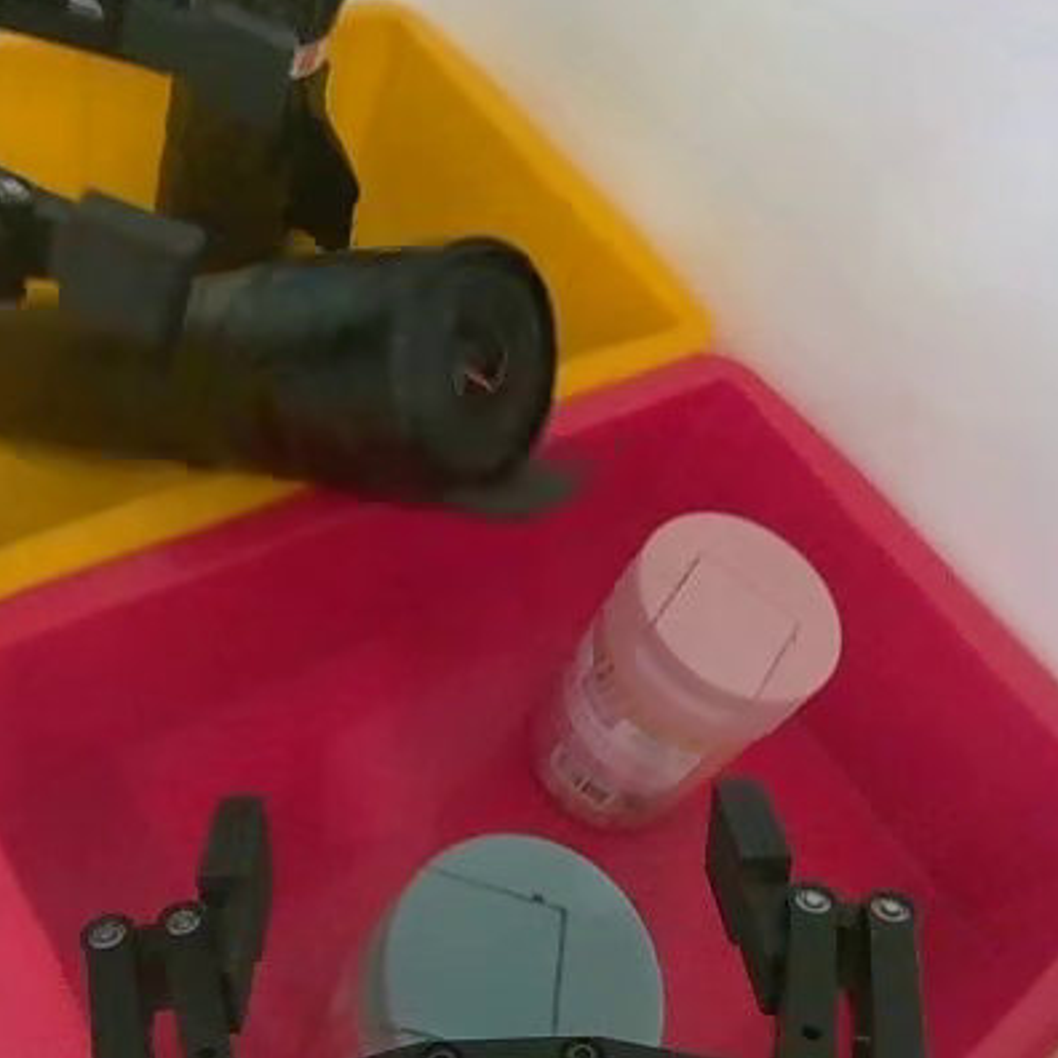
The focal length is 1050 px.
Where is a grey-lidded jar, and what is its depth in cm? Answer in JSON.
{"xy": [511, 947], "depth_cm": 17.4}
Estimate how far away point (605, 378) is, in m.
0.28
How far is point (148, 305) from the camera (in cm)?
15.6
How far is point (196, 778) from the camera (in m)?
0.26
